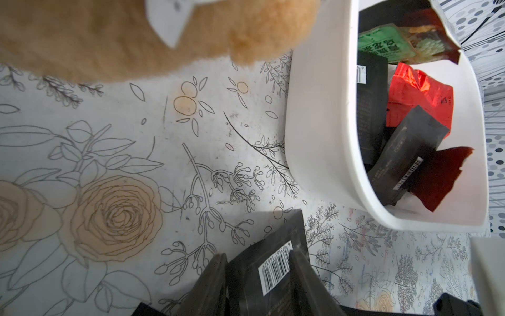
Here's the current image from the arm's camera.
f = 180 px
- How much must you move, and which ways, to put your fingers on the red sachet at <434, 180>?
- Seen from the gripper's frame, the fingertips reach the red sachet at <434, 180> by moving 15.9 cm to the right, 0.2 cm up and 7.0 cm forward.
- How much must you move, and which ways, to put your fingers on the dark tea bag at <372, 64>?
- Seen from the gripper's frame, the fingertips reach the dark tea bag at <372, 64> by moving 9.7 cm to the right, 8.8 cm up and 10.1 cm forward.
